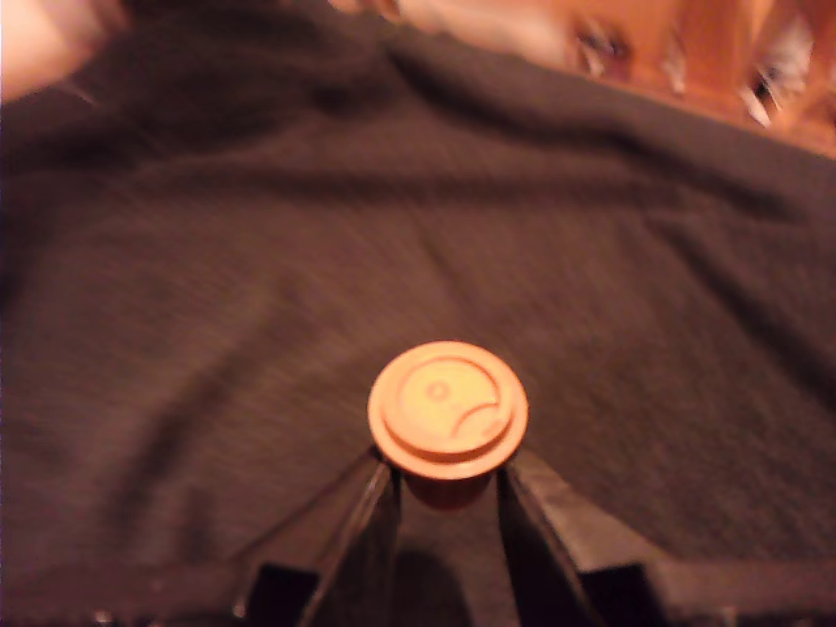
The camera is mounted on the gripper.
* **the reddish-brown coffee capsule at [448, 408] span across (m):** 0.030
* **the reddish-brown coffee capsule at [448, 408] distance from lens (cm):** 10.9
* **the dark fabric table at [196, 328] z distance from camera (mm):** 254
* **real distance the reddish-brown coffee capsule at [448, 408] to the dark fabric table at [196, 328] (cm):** 17.7
